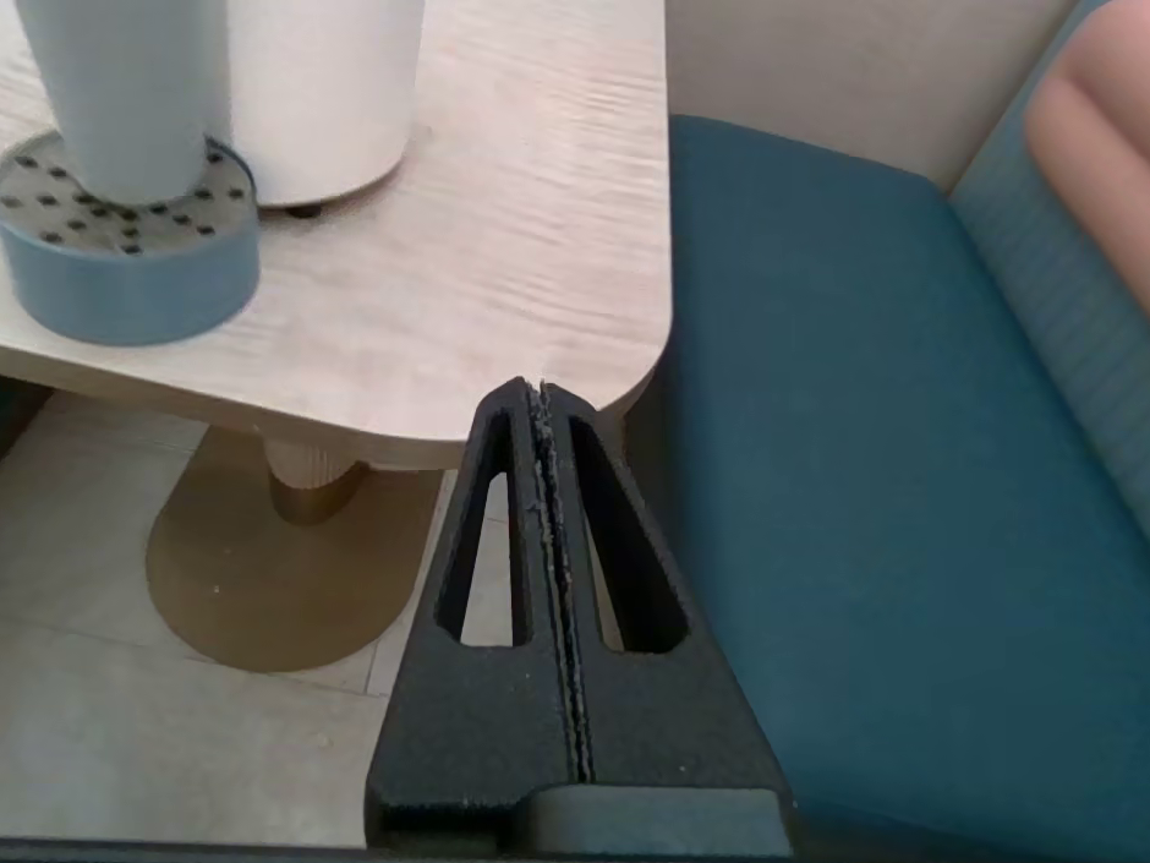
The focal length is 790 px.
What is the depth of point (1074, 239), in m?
1.058
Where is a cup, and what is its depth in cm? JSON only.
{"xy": [121, 91], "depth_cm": 31.5}
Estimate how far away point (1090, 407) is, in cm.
98.7
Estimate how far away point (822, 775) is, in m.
0.603
